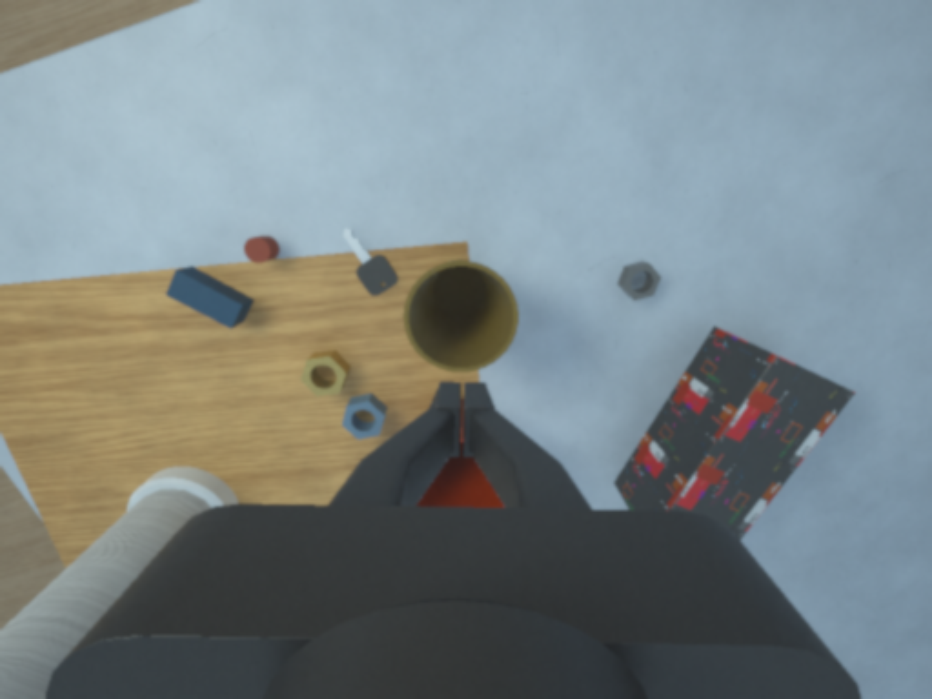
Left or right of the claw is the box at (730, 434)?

right

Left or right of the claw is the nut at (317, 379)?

left

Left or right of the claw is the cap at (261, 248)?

left

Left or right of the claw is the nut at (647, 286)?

right

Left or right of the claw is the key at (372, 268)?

left

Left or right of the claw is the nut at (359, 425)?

left

